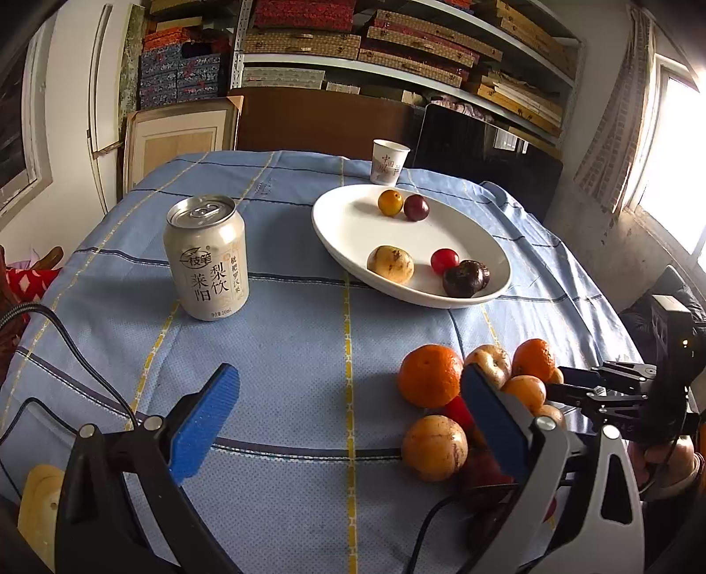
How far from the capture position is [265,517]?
0.112 m

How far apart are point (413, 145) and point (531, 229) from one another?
887 mm

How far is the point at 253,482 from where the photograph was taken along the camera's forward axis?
0.127 meters

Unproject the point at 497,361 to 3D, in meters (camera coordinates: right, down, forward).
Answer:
(0.123, 0.058, 0.196)

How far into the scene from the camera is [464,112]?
1106mm

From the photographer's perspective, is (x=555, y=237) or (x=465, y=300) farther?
(x=555, y=237)

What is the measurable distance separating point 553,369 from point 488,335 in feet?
0.270

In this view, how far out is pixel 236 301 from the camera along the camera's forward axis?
0.692ft

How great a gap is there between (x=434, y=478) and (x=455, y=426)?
37mm

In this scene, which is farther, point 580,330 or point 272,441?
point 580,330

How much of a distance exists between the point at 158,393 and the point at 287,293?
0.146 meters

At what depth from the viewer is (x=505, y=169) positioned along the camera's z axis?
3.909 ft

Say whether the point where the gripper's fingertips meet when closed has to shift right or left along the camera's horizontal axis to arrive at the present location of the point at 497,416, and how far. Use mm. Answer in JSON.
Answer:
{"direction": "right", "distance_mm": 51}

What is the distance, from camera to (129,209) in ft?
0.969

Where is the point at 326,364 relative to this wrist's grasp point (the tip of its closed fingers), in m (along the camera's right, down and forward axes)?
(-0.017, 0.021, 0.072)

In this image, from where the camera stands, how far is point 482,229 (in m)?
0.367

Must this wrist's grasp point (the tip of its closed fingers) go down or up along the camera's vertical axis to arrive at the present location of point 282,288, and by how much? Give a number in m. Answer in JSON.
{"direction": "up", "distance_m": 0.037}

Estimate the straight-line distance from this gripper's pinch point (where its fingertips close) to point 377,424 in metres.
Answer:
0.075

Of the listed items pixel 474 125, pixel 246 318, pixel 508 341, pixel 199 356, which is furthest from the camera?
pixel 474 125

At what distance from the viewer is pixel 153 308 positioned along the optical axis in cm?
20.1

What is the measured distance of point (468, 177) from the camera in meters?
1.224

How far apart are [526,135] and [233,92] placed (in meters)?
1.575

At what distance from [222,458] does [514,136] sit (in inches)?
64.14

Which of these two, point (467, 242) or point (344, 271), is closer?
point (344, 271)

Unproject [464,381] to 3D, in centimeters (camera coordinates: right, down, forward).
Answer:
(5.0, 3.9, 10.6)

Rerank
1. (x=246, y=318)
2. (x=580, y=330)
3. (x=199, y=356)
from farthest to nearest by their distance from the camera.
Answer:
(x=580, y=330)
(x=246, y=318)
(x=199, y=356)

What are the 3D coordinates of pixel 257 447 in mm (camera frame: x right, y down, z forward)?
(-59, 99, 146)
